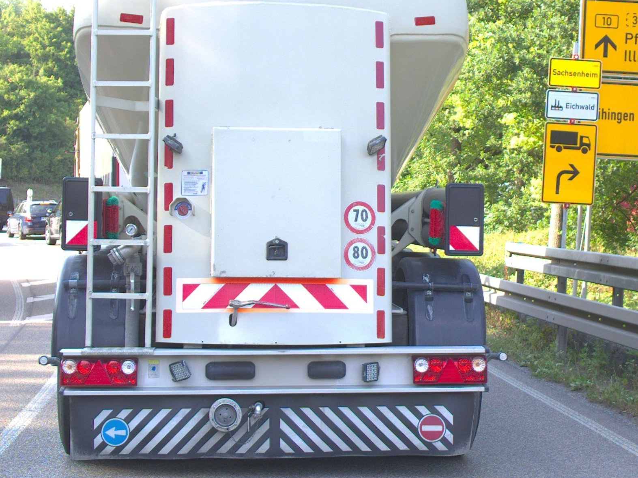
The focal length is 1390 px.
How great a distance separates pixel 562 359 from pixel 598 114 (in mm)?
3276

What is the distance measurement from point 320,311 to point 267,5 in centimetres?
178

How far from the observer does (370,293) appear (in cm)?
788

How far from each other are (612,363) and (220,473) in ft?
17.9

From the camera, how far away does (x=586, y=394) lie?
11.7 meters

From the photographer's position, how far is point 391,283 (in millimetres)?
7901

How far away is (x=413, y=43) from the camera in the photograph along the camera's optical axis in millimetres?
8140

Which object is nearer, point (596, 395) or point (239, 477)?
point (239, 477)

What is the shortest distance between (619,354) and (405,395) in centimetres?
548

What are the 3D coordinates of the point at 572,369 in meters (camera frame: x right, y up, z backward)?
(2.34, -1.20, -12.85)

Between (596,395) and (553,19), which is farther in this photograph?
(553,19)

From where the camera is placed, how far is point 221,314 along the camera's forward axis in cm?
776

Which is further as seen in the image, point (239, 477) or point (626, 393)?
point (626, 393)

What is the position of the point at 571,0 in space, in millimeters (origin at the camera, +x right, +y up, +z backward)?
(4287, 4033, -23569)

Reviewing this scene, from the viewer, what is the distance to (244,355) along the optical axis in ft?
31.8

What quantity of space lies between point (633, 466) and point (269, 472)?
89.7 inches

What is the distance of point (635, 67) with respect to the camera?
1752 cm

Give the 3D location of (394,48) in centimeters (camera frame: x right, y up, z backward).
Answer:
(45, 112, -819)

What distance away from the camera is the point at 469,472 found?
8286 mm

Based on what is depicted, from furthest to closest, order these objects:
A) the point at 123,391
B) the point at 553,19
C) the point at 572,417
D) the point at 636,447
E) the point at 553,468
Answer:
the point at 553,19
the point at 572,417
the point at 636,447
the point at 553,468
the point at 123,391

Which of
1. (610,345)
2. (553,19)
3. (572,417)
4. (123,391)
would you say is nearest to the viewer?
(123,391)

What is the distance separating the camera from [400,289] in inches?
309

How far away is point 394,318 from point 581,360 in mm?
5931
